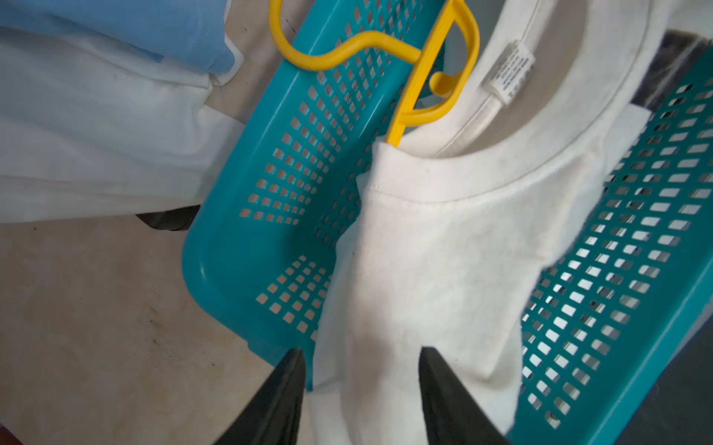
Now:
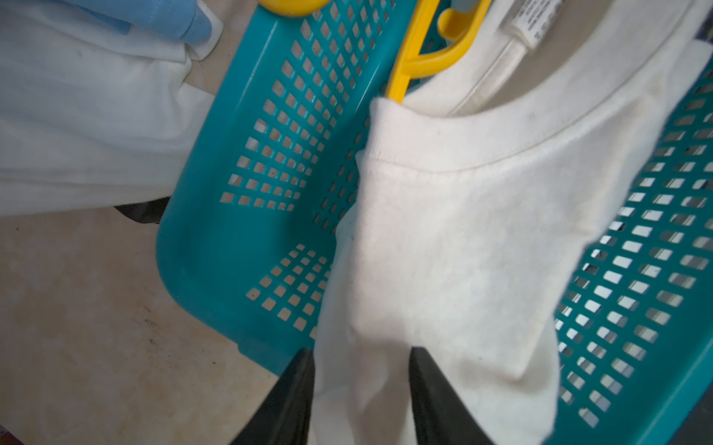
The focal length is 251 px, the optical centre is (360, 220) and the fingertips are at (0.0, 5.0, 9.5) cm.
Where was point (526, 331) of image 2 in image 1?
[493, 337]
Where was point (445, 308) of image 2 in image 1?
[429, 316]
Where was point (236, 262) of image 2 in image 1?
[248, 269]
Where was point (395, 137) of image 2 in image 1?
[392, 174]
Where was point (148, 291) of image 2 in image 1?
[155, 293]
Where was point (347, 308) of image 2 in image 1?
[347, 313]
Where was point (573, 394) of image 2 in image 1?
[540, 399]
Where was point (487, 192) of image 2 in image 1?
[465, 220]
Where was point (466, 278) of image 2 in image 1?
[447, 291]
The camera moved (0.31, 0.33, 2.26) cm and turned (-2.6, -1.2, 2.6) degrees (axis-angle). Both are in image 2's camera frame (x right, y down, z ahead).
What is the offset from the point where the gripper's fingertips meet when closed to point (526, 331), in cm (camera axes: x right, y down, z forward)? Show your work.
In image 1: (493, 337)
Lens distortion: small
With the camera's turn undone = (493, 337) rotated by (2.6, 1.2, -2.6) degrees = (502, 318)
Parallax in x = 502 − 526 = -24 px
Pixels from centre = 502 − 360 = 142 px
Depth = (focal length × move right − pixels from centre × move ahead) ÷ parallax = (251 × 0.31 − 142 × 2.26) ÷ (-24) = (77.81 − 320.92) ÷ (-24) = -243.11 ÷ (-24) = 10.1 cm
Right of the camera ≈ 6.7 cm
Down from the camera ≈ 4.2 cm
From the fingertips = (right, down, depth) − fingertips = (6.7, 4.2, 10.1) − (0.0, 5.0, 9.5) = (6.7, -0.8, 0.6) cm
Is that point where the fingertips would close? no
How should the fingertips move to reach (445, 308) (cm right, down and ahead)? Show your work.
In image 1: (429, 316)
Lens distortion: small
With the camera's turn undone = (429, 316) rotated by (2.6, 1.2, -2.6) degrees = (438, 300)
Parallax in y = 300 − 308 = -8 px, too small to triangulate
Depth ≈ 9.9 cm
Right of the camera ≈ 3.4 cm
Down from the camera ≈ 3.3 cm
From the fingertips = (right, down, depth) − fingertips = (3.4, 3.3, 9.9) − (0.0, 5.0, 9.5) = (3.4, -1.7, 0.4) cm
Is that point where the fingertips would close? maybe
